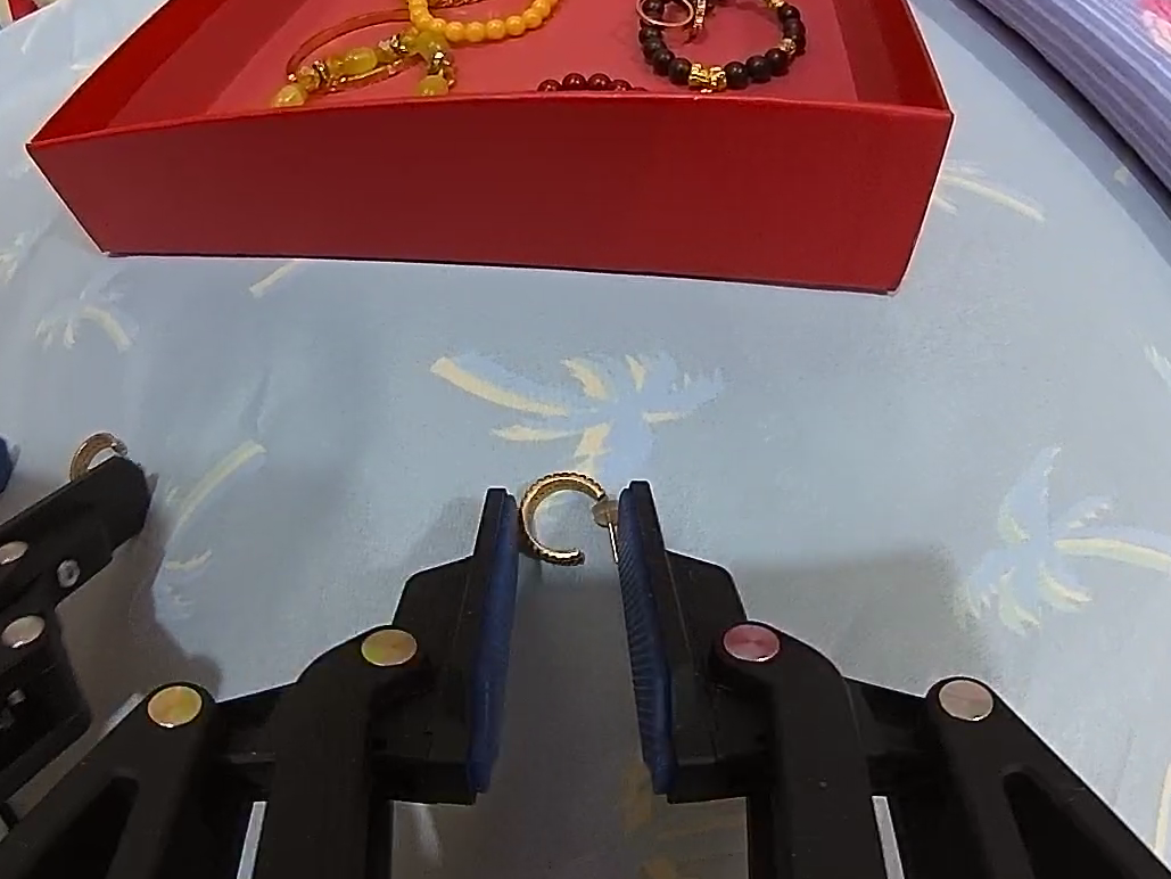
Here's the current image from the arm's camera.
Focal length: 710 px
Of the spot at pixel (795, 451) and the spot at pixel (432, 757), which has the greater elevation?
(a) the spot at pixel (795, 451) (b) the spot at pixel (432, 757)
b
